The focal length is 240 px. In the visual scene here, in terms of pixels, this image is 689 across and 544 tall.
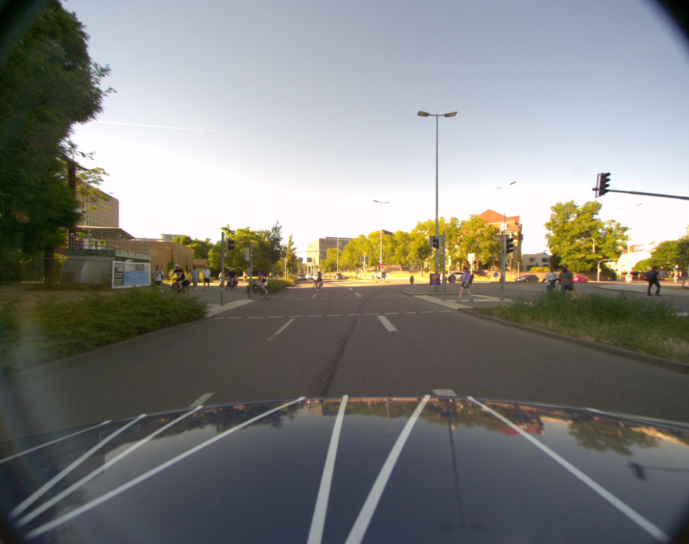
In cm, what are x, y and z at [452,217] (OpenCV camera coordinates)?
(3305, -1776, 7475)

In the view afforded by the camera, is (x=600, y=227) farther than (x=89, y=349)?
Yes

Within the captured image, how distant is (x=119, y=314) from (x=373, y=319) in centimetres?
692

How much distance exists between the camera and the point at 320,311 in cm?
1047

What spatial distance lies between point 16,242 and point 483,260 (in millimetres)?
76027

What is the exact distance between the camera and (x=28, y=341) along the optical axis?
4081mm

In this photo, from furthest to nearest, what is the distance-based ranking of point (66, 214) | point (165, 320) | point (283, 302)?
point (283, 302), point (165, 320), point (66, 214)

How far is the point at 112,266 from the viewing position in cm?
1619

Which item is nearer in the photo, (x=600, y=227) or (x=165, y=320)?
(x=165, y=320)

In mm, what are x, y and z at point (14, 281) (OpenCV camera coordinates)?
(-26315, 540, 19223)

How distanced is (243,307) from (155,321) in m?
5.65

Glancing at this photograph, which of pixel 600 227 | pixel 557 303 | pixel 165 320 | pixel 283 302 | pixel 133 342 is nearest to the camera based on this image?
pixel 133 342

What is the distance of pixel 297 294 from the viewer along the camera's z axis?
1855 cm

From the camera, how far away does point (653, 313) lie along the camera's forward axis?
5.86m

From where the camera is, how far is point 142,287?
17713 mm

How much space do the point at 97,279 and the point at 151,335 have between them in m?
15.3

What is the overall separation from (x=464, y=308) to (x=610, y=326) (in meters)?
4.43

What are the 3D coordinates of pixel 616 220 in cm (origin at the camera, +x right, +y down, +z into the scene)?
(6678, -1335, 5962)

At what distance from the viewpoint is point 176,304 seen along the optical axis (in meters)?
7.66

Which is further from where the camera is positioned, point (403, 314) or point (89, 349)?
point (403, 314)

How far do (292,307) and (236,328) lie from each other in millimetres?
4507

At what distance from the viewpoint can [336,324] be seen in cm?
780

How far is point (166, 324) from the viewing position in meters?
6.34
